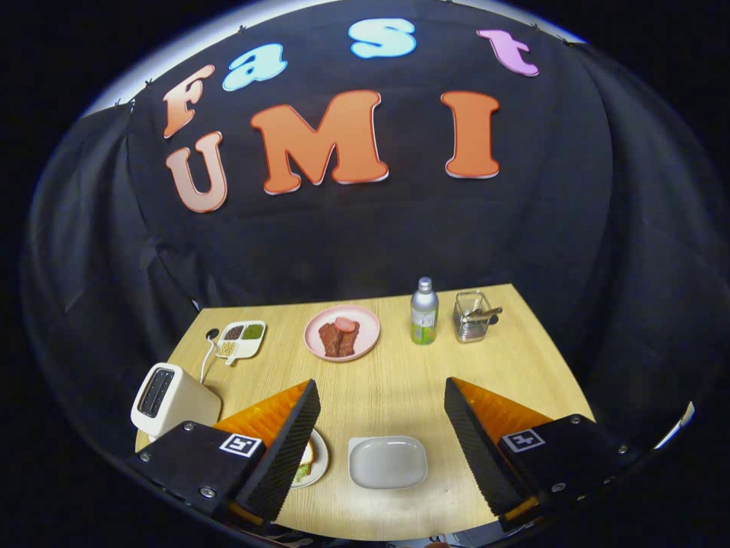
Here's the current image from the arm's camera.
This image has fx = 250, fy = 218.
If I'm looking through this camera, how far away is the bare tray located at (387, 462)? Answer: Maybe 30.9 cm.
If I'm looking through this camera, how far away is the bread located at (308, 459)? Answer: Maybe 31.5 cm.
If I'm looking through this camera, how far away is the surface at (515, 262)? Answer: Maybe 71.7 cm.
If I'm looking through this camera, how far away is the surface at (550, 415)? Answer: Maybe 30.7 cm.
If I'm looking through this camera, how far away is the surface at (525, 168)? Answer: Maybe 54.3 cm.
